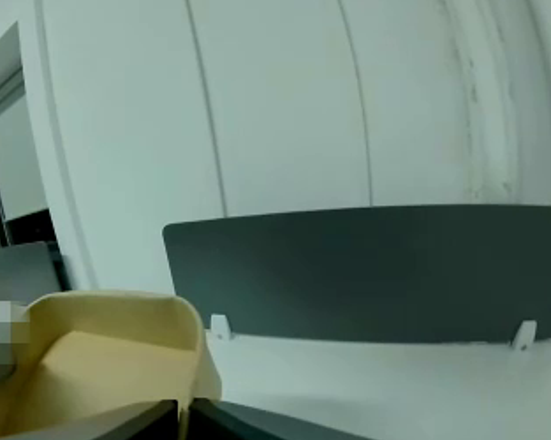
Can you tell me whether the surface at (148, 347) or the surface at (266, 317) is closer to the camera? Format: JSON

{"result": "surface at (148, 347)"}

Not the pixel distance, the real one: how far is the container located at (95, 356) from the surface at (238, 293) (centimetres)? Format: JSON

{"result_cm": 36.3}

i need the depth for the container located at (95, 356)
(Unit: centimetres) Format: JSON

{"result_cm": 13.1}

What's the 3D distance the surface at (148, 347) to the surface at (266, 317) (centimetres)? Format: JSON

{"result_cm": 37.3}

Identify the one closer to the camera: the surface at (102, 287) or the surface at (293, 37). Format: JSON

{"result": "surface at (293, 37)"}

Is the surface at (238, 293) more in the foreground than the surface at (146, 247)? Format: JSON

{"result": true}

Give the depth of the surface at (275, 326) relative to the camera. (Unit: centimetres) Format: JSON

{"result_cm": 49.4}

